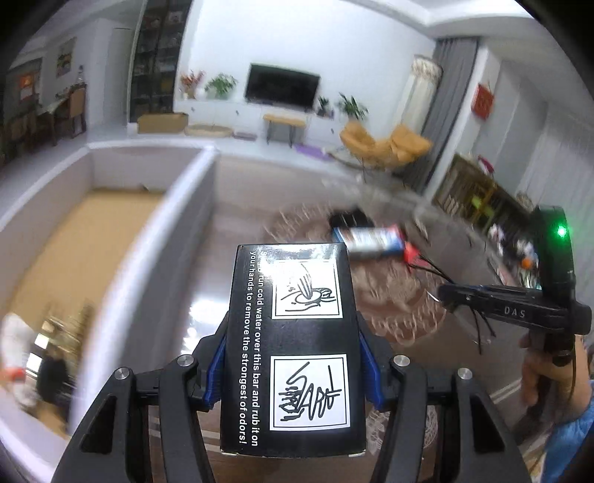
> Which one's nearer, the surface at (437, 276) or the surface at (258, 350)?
Should be the surface at (258, 350).
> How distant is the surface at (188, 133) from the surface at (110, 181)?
I'd say 258.4 cm.
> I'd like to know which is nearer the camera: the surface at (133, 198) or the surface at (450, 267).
That's the surface at (133, 198).
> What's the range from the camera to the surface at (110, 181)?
35.3 cm, roughly.
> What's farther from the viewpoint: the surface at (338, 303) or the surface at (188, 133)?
The surface at (188, 133) is more distant.
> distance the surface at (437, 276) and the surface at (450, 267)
Roughly 8.5 cm.
